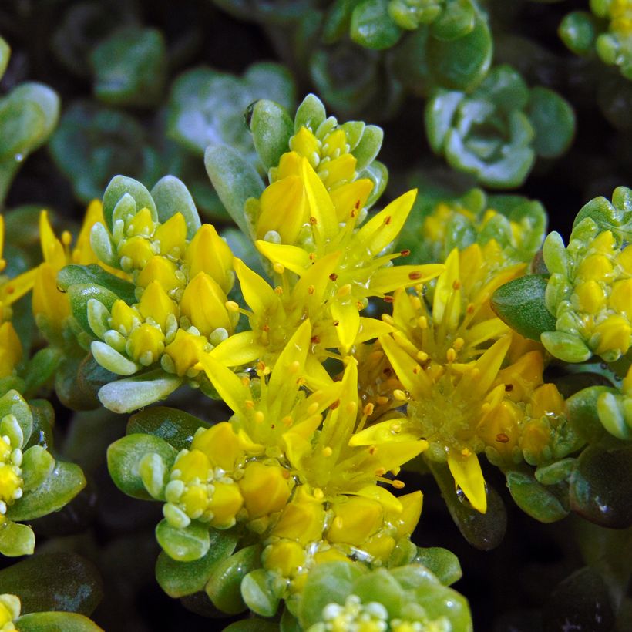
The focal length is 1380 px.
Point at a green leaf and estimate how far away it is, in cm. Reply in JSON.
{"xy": [233, 182], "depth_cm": 17.0}
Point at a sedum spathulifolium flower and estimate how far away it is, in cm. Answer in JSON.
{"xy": [277, 475], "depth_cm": 14.8}
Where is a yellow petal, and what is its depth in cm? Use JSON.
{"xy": [468, 478], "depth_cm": 15.9}
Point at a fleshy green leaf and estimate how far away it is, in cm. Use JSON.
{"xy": [132, 459], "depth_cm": 15.1}
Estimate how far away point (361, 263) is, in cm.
16.9
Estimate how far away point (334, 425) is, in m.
0.16
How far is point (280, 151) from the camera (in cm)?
17.0
